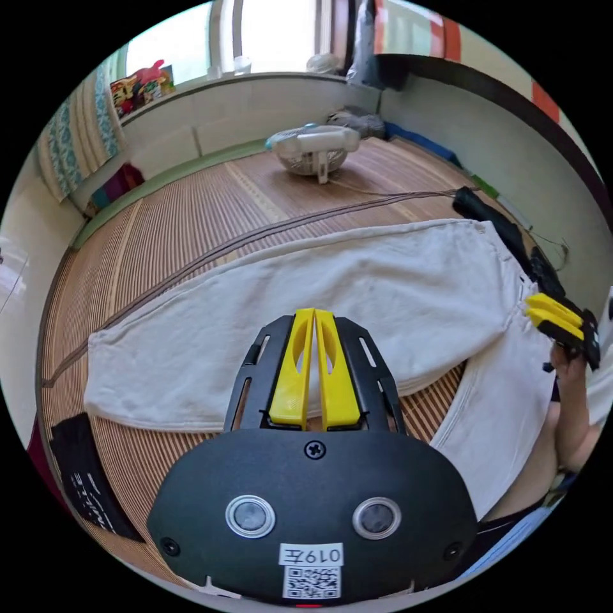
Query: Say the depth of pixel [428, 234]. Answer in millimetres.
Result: 362 mm
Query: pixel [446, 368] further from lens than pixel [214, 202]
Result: nope
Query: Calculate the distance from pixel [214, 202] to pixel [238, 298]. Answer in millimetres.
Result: 389 mm
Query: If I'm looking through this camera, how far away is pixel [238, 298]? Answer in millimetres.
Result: 279 mm
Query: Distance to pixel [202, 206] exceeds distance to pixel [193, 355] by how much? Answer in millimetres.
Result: 202 mm
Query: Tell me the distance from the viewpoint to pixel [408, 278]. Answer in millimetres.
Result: 300 mm
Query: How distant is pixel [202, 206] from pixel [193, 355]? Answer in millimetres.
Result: 460 mm
